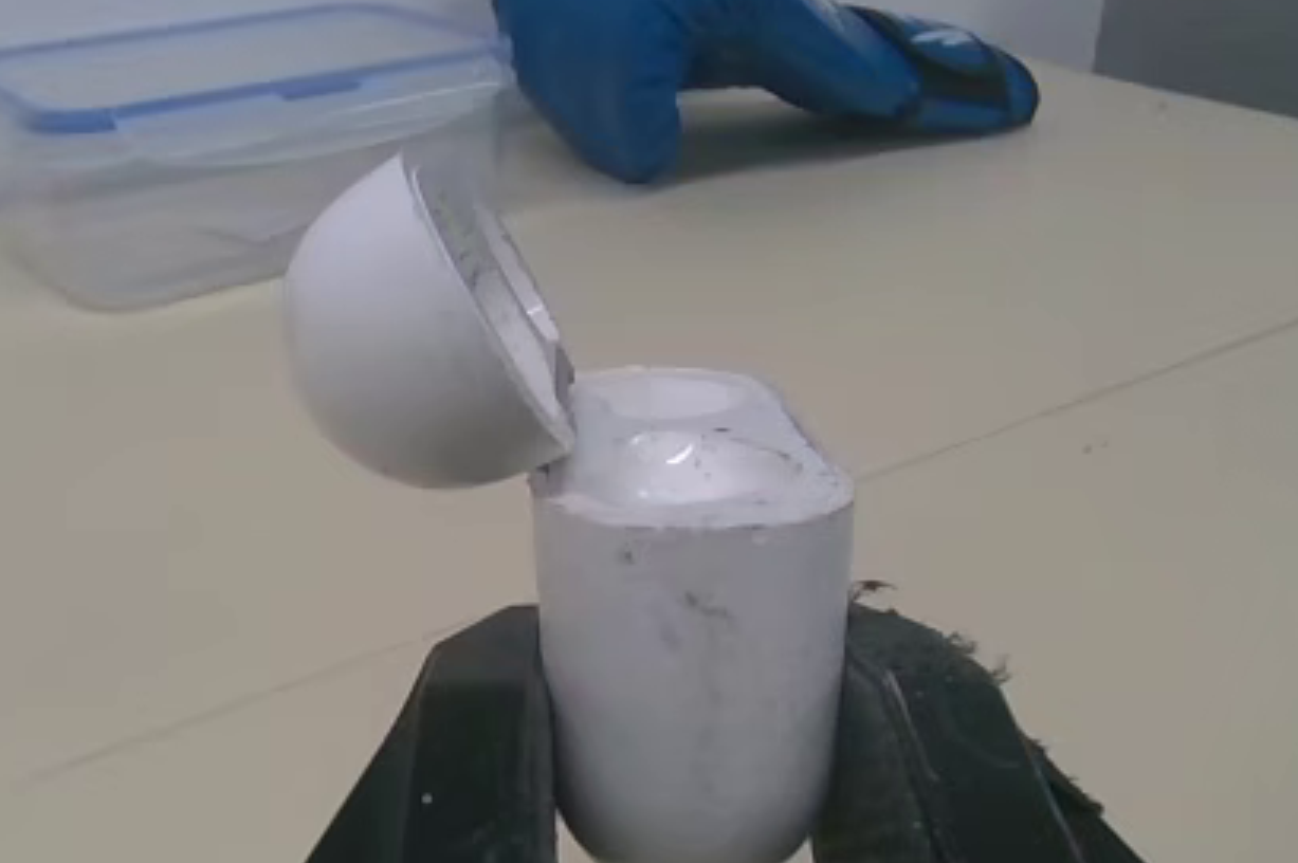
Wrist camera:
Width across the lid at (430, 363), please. Just about 0.017 meters.
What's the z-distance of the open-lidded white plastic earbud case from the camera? It's roughly 0.073 meters from the lens.
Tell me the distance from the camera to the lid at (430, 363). Somewhere near 0.073 meters.
